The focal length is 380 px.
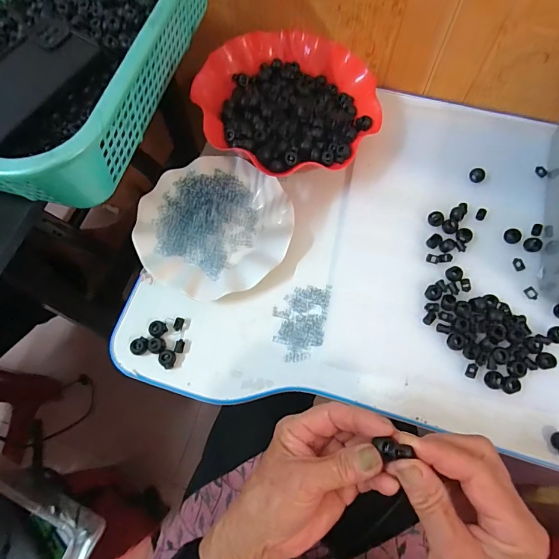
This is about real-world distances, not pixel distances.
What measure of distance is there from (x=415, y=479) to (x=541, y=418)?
22.3 cm

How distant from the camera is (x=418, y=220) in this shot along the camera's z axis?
1.475ft

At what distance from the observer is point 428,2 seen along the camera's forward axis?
44.0cm

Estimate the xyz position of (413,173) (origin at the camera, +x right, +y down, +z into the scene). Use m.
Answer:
(0.169, -0.134, 0.474)

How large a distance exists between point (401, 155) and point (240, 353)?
320mm

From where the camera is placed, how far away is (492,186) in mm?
467

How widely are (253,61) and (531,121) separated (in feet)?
1.259

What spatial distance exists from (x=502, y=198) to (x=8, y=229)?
0.545 m

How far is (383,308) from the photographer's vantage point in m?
0.415

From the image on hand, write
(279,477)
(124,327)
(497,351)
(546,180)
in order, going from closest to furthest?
(279,477) < (497,351) < (124,327) < (546,180)

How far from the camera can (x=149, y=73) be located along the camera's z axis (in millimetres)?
356

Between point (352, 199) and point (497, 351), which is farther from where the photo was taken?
point (352, 199)

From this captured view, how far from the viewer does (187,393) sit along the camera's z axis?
15.59 inches

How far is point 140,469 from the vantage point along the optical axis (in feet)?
3.147

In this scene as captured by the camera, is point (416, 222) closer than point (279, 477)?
No

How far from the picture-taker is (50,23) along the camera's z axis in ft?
1.313

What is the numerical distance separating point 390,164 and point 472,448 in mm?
347

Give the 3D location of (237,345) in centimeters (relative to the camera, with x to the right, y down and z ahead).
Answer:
(-4.6, 7.2, 41.0)

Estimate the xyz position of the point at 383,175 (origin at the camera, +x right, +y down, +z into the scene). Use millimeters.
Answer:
(132, -132, 477)

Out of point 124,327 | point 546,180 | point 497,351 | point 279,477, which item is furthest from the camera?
point 546,180

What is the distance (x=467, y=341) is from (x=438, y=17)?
1.260 ft

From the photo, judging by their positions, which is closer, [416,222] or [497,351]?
[497,351]

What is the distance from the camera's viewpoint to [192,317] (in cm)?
42.3
